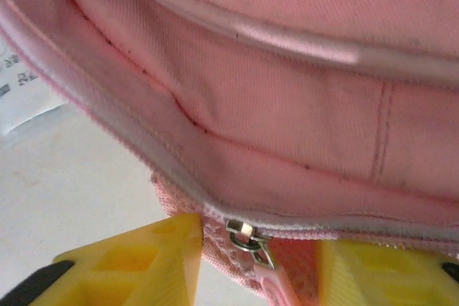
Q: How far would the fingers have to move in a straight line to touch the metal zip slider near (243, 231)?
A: about 14 mm
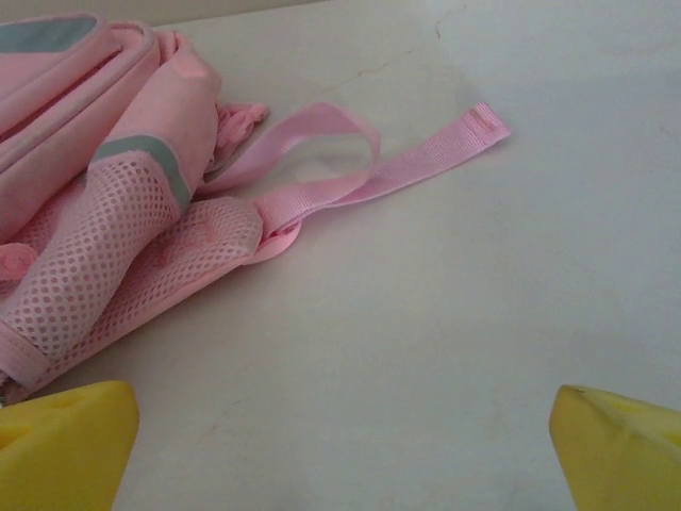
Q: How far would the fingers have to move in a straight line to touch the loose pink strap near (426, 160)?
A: about 160 mm
